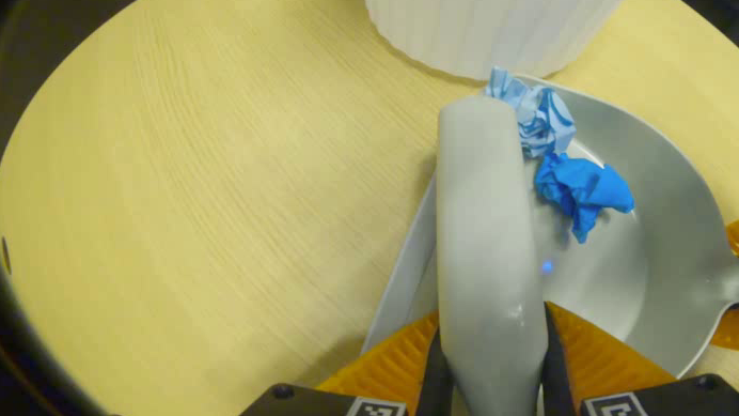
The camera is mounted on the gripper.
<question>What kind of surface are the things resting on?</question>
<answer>A light wood-grain tabletop</answer>
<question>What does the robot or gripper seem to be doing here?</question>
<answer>It seems to be clearing up crumpled scraps with a dustpan.</answer>
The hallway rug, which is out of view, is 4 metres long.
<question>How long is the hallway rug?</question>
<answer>The hallway rug is 4 metres long.</answer>
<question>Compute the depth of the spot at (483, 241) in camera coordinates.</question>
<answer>Around 113 mm.</answer>
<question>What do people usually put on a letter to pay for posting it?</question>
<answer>A postage stamp</answer>
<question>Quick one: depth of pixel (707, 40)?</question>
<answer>About 245 mm from the camera.</answer>
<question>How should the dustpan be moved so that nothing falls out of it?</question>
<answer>Keep it level and move slowly</answer>
